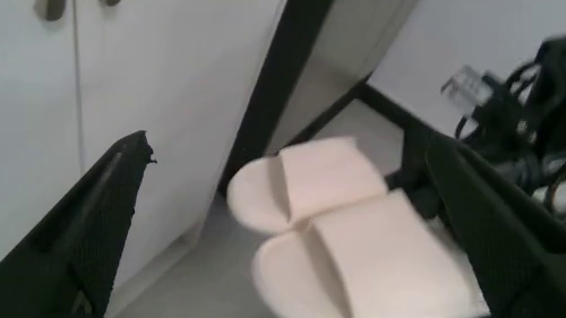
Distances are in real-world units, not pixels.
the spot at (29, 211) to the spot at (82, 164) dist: 36 mm
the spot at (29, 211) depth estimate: 185 mm
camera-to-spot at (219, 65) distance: 288 mm
